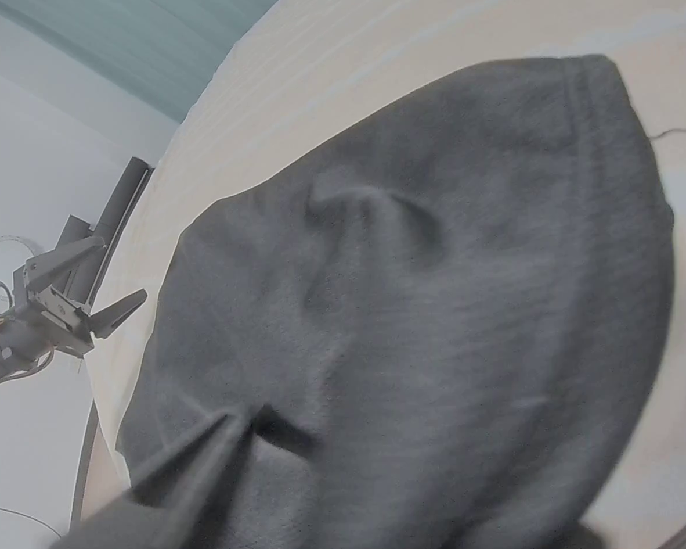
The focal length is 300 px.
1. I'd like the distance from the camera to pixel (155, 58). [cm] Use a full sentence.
The distance between the lens and pixel (155, 58) is 149.1 cm.
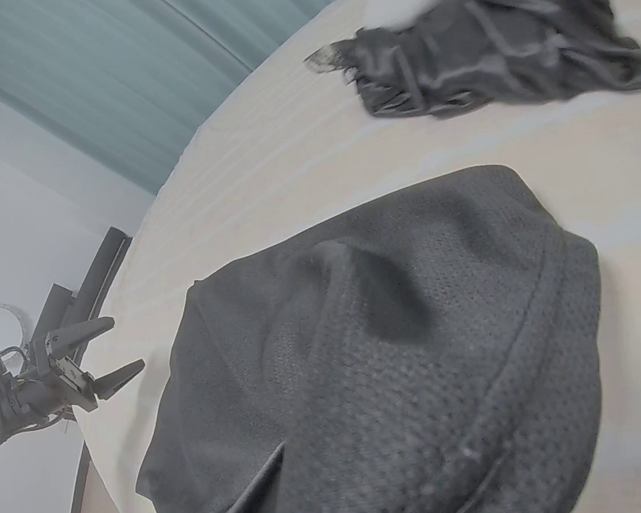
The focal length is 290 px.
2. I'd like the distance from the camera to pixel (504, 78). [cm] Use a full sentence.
The distance between the lens and pixel (504, 78) is 13.7 cm.
